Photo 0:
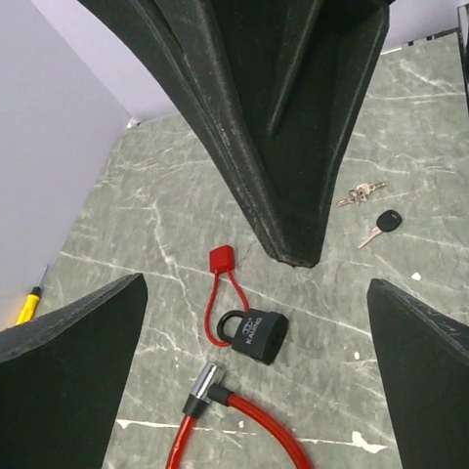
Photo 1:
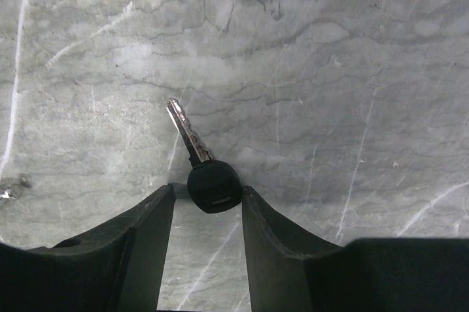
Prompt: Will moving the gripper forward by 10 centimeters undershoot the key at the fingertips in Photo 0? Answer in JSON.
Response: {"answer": true}

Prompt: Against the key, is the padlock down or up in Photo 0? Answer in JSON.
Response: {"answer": "down"}

